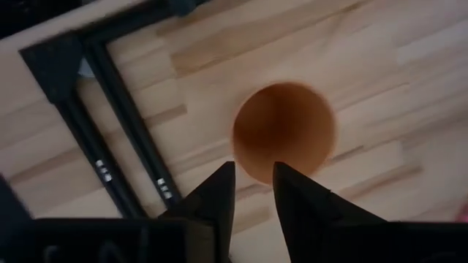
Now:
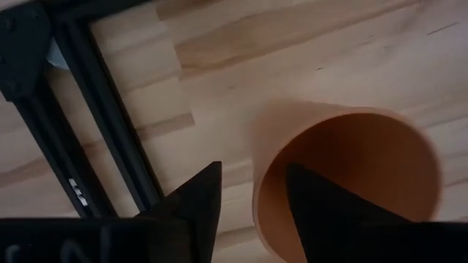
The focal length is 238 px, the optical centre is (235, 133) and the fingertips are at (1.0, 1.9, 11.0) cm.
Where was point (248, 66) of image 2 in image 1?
[225, 65]
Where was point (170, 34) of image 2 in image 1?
[166, 47]
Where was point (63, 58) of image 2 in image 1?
[91, 70]
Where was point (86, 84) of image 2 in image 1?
[107, 87]
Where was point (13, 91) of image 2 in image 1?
[55, 96]
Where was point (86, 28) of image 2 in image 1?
[105, 48]
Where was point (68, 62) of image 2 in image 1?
[94, 72]
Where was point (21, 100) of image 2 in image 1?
[60, 102]
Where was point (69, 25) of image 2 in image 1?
[94, 47]
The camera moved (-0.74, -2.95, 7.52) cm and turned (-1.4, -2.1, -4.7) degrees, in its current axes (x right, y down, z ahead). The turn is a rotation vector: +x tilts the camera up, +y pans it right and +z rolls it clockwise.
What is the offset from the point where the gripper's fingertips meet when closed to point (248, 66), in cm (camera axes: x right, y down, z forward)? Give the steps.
In image 1: (225, 65)
Lens distortion: small
Corrected for the turn = (225, 65) rotated by (1.4, 2.1, 4.7) degrees = (240, 58)
Shift in x = 240 − 248 = -8 px, too small to triangulate
Depth by eye ≈ 20.8 cm
Right of the camera ≈ 1.2 cm
Down from the camera ≈ -6.0 cm
From the fingertips = (right, down, depth) − fingertips = (1.2, -6.0, 20.8) − (1.0, 1.9, 11.0) = (0.2, -7.9, 9.8) cm
Would the fingertips close on that exact spot? no
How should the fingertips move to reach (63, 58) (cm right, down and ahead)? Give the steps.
In image 1: (91, 70)
Lens distortion: small
Corrected for the turn = (91, 70) rotated by (1.4, 2.1, 4.7) degrees = (107, 54)
Shift in x = 107 − 63 = 44 px
Pixels from centre = 107 − 235 = -128 px
Depth = (focal length × move right − pixels from centre × move ahead) / shift = (238 × (-0.74) − (-128) × 7.52) / 44 = (-176.12 − (-962.56)) / 44 = 786.44 / 44 = 17.9 cm
Right of the camera ≈ -13.1 cm
Down from the camera ≈ -5.8 cm
From the fingertips = (right, down, depth) − fingertips = (-13.1, -5.8, 17.9) − (1.0, 1.9, 11.0) = (-14.1, -7.7, 6.9) cm
Would the fingertips close on that exact spot? no
